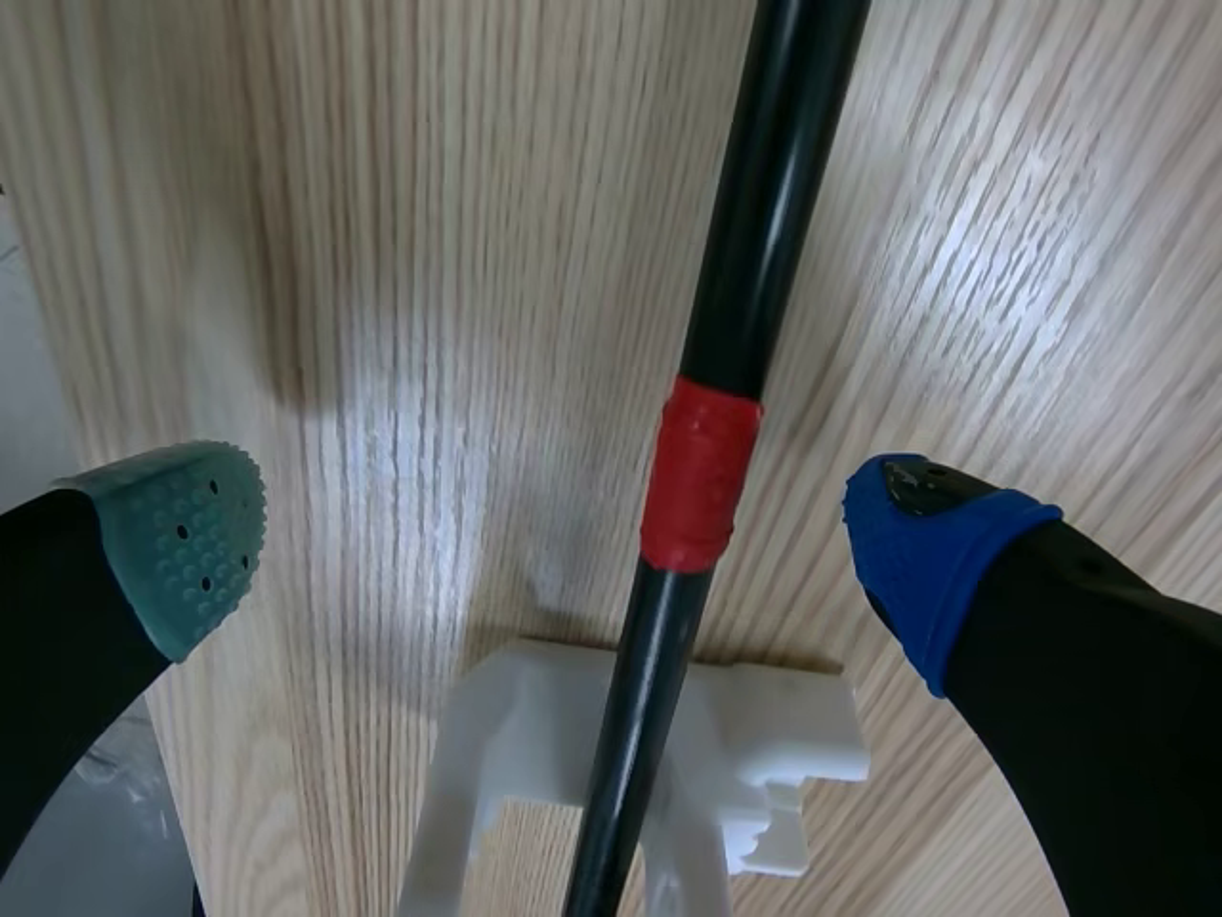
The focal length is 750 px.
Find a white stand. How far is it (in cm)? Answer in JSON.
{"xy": [757, 730], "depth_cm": 14.4}
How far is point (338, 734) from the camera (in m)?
0.179
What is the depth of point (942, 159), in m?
0.099
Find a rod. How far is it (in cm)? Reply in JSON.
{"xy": [804, 39], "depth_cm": 7.4}
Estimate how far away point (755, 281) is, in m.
0.085
